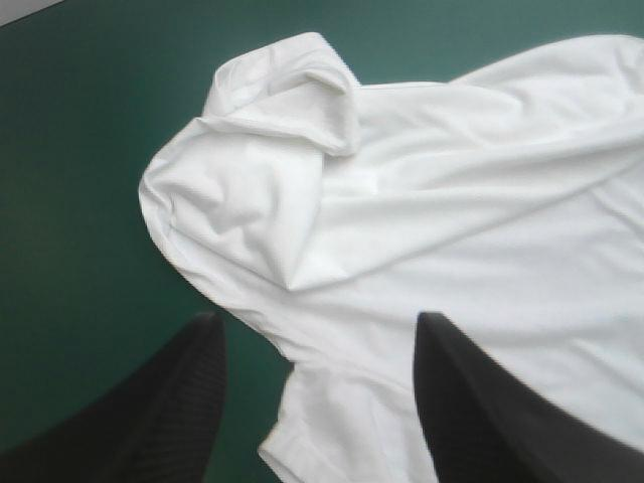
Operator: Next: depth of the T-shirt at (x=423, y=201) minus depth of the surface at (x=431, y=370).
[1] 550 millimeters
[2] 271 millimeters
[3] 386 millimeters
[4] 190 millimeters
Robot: [2]
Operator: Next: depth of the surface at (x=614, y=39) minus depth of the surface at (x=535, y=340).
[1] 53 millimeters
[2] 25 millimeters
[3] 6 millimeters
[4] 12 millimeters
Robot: [1]
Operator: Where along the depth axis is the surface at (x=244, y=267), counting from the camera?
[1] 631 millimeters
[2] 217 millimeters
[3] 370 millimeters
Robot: [3]
